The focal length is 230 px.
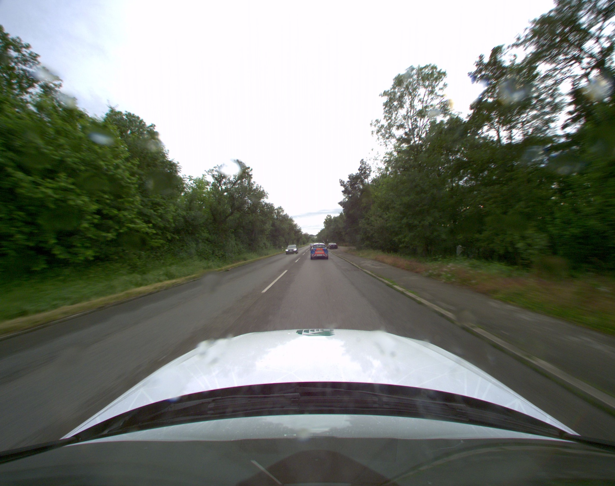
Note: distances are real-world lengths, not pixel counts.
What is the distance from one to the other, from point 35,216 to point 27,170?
1.96 meters

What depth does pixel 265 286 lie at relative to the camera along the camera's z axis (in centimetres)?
831

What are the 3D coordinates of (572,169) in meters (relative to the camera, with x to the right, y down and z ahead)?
(12.90, -3.50, 11.39)

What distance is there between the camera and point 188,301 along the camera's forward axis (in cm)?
660

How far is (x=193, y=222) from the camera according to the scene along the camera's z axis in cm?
1909

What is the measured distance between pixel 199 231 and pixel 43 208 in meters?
10.9

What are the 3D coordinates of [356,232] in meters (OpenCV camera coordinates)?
(5.75, -1.19, 29.38)

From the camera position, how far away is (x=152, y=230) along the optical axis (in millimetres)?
12293

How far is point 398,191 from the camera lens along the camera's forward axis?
15.2 metres

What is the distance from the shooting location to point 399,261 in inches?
512

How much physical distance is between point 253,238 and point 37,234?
85.8ft

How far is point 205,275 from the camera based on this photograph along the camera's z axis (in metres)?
12.7

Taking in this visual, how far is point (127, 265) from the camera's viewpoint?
12.3 m

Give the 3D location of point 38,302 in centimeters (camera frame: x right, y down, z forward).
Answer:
(-778, 172, 654)

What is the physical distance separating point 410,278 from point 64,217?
14217mm

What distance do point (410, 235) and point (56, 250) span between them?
16.4 meters

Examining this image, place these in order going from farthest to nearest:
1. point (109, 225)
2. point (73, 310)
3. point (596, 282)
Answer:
point (109, 225), point (73, 310), point (596, 282)

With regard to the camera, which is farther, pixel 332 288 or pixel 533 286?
pixel 332 288

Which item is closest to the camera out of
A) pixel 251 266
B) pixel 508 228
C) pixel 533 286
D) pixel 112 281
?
pixel 533 286

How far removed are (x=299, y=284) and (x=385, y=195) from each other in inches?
385

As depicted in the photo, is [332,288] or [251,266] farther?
[251,266]

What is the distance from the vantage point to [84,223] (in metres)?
9.44

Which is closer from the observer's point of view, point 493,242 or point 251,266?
point 493,242
